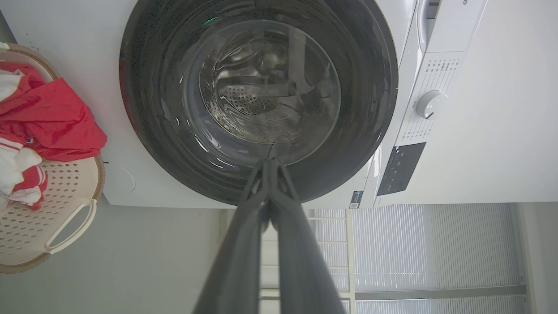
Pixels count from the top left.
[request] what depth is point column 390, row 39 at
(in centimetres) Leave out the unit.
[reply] 33.0
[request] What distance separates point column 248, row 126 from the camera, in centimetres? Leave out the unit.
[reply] 50.0
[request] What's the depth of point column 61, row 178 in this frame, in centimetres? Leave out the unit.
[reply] 42.4
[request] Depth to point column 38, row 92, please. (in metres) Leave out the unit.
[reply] 0.316
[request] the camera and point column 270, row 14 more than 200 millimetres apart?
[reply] yes
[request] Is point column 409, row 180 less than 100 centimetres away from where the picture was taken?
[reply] yes
